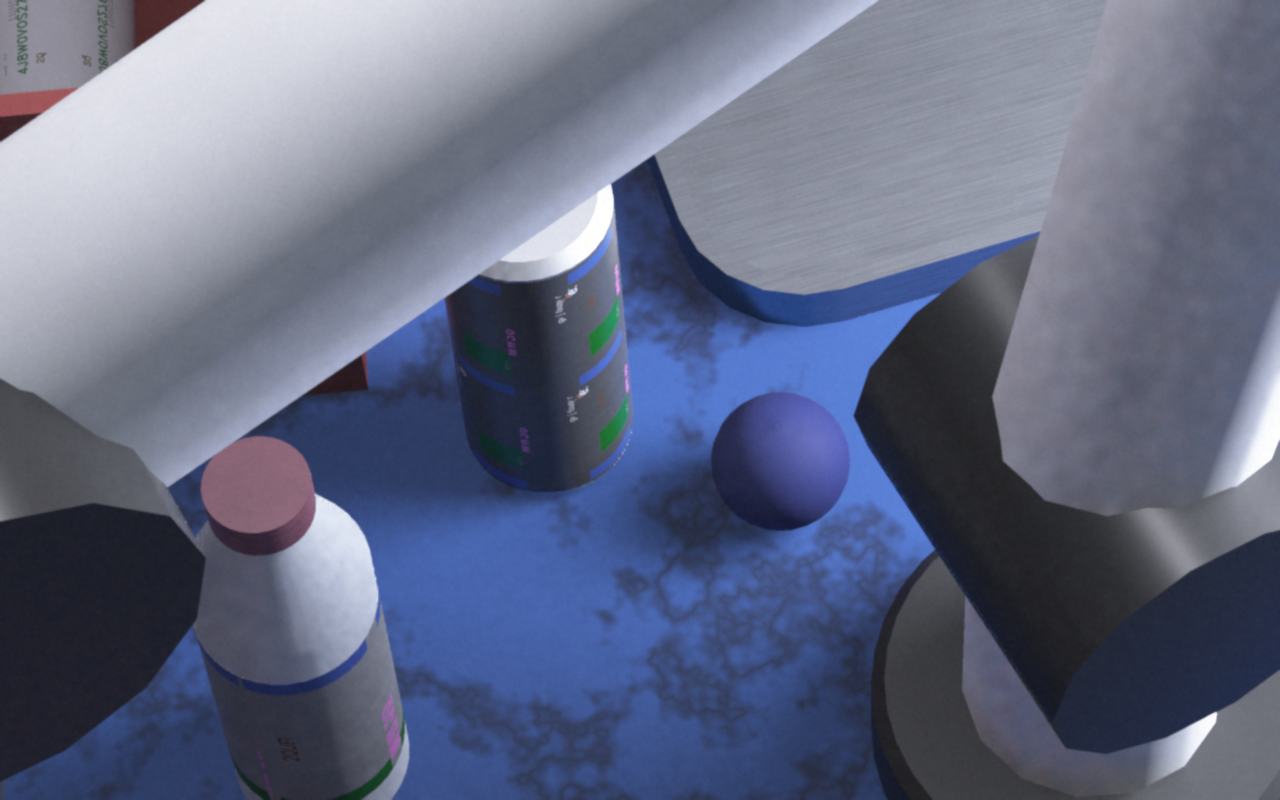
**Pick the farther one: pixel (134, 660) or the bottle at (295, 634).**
I think the bottle at (295, 634).

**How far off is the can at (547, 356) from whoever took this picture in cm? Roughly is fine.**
Estimated at 133cm.

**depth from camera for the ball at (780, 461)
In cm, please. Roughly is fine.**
Its depth is about 136cm.

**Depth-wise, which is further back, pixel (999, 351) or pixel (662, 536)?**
My answer is pixel (662, 536).

